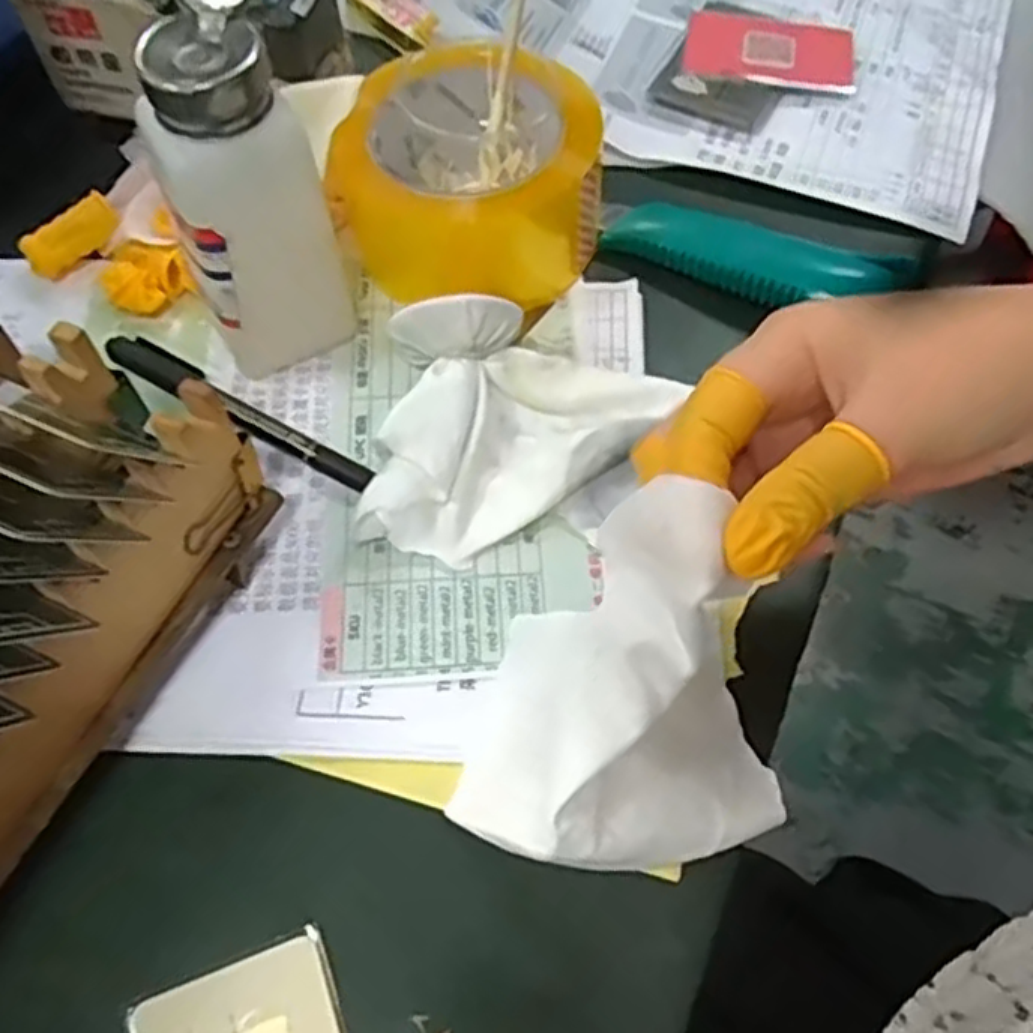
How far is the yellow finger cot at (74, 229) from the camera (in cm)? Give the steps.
Edge pixels: (30, 266), (116, 210)
True size across the line of sight ~ 4.5 cm
Apparent size = sqrt((116 - 30)**2 + (266 - 210)**2) = 103 px
Focal length ~ 920 px
Distance from the camera = focal length * true size / apparent size = 920 * 4.5 / 103 = 40.2 cm
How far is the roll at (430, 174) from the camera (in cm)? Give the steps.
Edge pixels: (323, 175), (601, 175)
True size across the line of sight ~ 11.9 cm
Apparent size = 601 - 323 = 278 px
Distance from the camera = focal length * true size / apparent size = 920 * 11.9 / 278 = 39.4 cm
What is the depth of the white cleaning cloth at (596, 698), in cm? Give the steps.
Edge pixels: (650, 481), (650, 870)
True size across the line of sight ~ 11.0 cm
Apparent size = 870 - 481 = 389 px
Distance from the camera = focal length * true size / apparent size = 920 * 11.0 / 389 = 26.0 cm
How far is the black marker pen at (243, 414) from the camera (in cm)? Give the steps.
Edge pixels: (106, 340), (371, 480)
True size across the line of sight ~ 11.9 cm
Apparent size = sqrt((371 - 106)**2 + (480 - 340)**2) = 300 px
Distance from the camera = focal length * true size / apparent size = 920 * 11.9 / 300 = 36.5 cm
